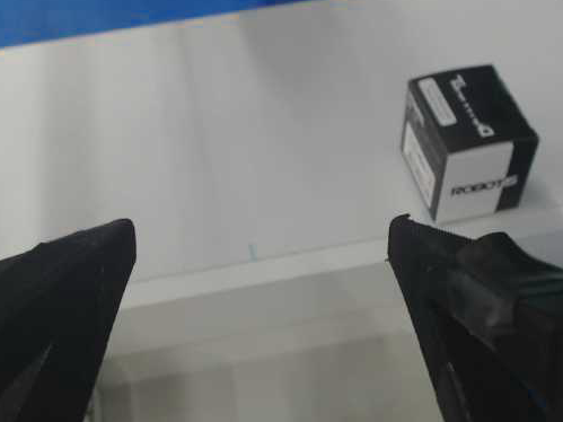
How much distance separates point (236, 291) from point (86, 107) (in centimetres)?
17.4

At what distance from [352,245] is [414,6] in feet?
0.71

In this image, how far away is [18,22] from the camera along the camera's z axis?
0.67m

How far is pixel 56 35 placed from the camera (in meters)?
0.65

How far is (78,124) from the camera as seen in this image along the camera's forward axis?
1.510 feet

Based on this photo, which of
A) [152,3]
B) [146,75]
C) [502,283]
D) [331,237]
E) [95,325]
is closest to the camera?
[502,283]

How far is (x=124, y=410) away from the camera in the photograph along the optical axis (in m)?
0.41

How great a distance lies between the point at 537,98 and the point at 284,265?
0.20 metres

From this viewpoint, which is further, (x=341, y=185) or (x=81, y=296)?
(x=341, y=185)

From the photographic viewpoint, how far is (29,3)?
0.68 metres

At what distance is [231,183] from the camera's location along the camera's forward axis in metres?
0.42

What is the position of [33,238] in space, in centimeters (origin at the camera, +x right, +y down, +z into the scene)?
(-13.9, 1.5, 40.6)

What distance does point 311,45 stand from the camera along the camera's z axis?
498 mm

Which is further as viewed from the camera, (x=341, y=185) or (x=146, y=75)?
(x=146, y=75)

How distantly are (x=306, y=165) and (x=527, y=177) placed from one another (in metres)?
0.12

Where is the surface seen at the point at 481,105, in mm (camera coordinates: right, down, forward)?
(101, -53, 376)

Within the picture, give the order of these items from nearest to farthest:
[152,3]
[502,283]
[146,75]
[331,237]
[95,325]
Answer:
1. [502,283]
2. [95,325]
3. [331,237]
4. [146,75]
5. [152,3]

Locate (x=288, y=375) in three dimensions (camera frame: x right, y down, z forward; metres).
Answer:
(0.004, 0.095, 0.422)

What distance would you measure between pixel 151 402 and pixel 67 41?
0.26 meters

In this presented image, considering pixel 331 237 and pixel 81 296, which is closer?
pixel 81 296

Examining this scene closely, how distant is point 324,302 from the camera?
1.324ft

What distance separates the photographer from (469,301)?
0.396 feet

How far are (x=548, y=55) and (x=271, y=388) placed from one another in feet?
0.91
